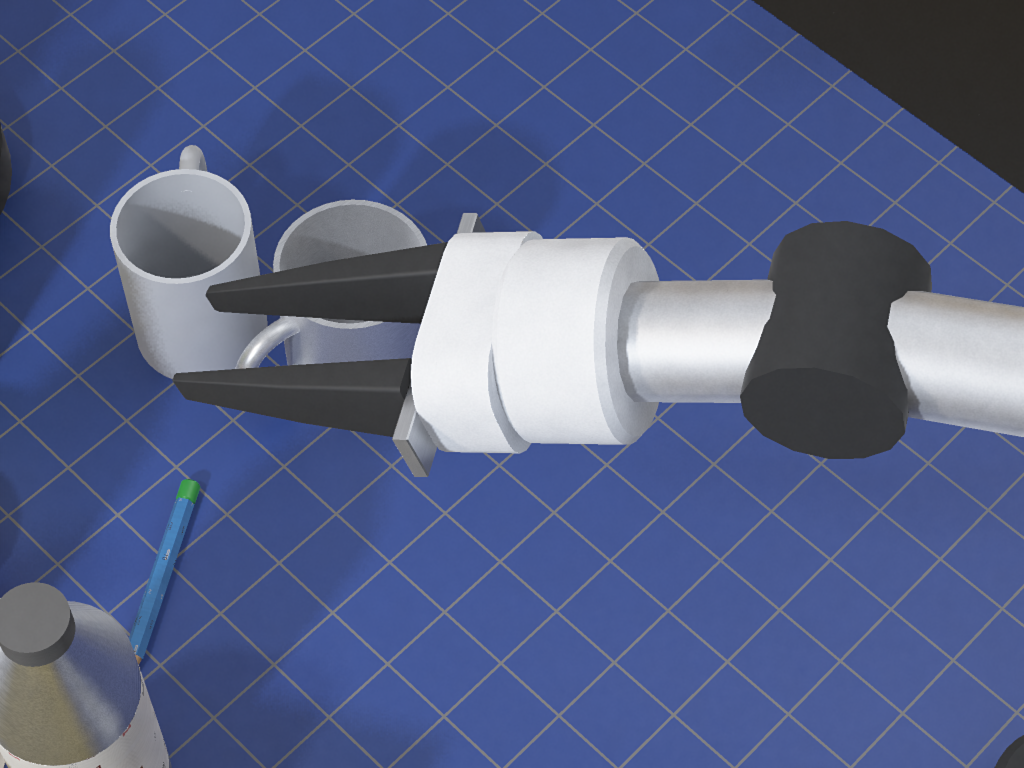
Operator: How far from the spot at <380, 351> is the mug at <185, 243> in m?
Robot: 0.131 m or so.
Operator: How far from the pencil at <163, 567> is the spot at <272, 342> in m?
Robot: 0.119 m or so.
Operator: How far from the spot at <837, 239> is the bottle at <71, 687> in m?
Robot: 0.359 m or so.
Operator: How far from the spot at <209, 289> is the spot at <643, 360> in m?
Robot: 0.185 m or so.
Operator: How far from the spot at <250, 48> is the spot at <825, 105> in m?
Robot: 0.322 m or so.
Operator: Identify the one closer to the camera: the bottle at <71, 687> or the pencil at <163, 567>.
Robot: Should be the bottle.
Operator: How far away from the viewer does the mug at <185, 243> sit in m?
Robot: Depth: 1.107 m.
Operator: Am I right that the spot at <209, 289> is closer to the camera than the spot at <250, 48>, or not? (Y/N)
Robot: Y.
